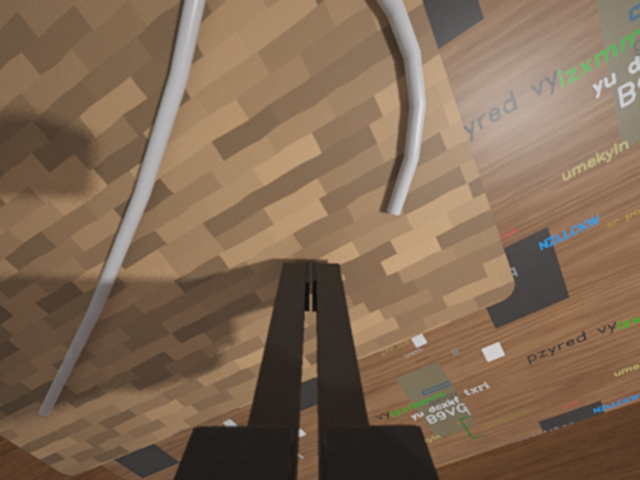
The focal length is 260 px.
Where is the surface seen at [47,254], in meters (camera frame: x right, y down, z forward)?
(-0.151, 0.008, 0.144)

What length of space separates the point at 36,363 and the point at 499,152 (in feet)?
1.010

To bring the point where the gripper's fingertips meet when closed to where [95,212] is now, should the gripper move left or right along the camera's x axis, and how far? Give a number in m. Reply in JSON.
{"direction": "left", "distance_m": 0.112}

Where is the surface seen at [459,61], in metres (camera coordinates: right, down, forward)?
(0.059, -0.075, 0.110)

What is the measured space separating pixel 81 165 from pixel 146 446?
222 mm

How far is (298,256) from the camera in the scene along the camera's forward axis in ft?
0.473

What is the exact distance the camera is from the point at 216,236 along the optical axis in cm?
14.0

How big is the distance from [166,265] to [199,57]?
10.5 centimetres

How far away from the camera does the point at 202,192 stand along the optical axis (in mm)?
131

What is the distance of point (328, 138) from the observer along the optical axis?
0.396 feet

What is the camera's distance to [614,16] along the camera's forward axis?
4.09 inches

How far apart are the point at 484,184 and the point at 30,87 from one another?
8.36 inches

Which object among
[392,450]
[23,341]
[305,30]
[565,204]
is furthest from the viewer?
[23,341]

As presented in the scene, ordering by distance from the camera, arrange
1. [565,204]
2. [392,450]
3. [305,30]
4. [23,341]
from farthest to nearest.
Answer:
1. [23,341]
2. [565,204]
3. [305,30]
4. [392,450]

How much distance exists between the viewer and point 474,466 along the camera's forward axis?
52.25 inches

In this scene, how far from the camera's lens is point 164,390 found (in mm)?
185

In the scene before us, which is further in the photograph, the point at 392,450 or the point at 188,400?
the point at 188,400

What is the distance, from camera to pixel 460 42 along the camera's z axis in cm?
10.7

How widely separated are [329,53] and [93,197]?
0.133 metres

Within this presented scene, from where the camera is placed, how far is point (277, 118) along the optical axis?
118 millimetres

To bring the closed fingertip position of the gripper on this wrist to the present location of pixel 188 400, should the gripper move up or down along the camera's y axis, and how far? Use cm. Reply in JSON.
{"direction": "down", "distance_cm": 9.6}

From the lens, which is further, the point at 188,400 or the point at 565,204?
the point at 188,400

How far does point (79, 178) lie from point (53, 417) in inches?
7.71

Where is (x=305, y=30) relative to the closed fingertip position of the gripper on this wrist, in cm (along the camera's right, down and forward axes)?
(-0.1, -10.5, -3.6)

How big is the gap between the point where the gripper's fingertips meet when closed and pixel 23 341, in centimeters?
19.4

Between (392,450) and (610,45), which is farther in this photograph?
(610,45)

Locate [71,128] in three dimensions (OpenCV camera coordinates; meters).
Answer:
(-0.114, -0.051, 0.120)
